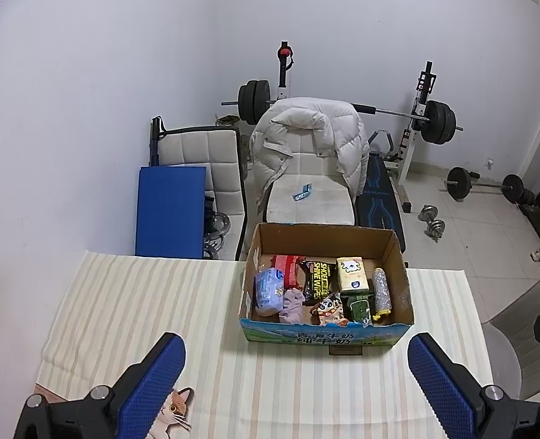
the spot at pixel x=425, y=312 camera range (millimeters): 561
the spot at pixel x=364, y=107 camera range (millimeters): 1633
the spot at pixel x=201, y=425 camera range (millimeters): 408
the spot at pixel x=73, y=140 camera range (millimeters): 642
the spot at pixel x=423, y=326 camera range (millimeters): 536
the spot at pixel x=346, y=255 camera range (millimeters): 676
